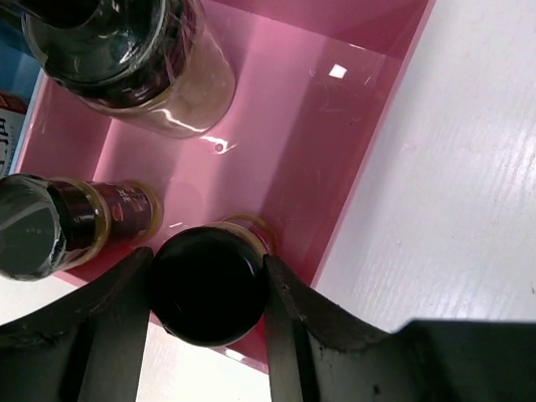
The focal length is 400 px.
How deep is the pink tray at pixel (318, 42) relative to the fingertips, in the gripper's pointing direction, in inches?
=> ~5.3 in
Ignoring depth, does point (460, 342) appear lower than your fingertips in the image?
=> yes
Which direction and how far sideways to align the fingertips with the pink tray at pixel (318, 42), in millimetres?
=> 59 mm to the right
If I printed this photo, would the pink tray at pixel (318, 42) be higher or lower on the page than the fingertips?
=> higher
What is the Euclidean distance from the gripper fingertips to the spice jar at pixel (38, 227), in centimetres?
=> ~6.3 cm
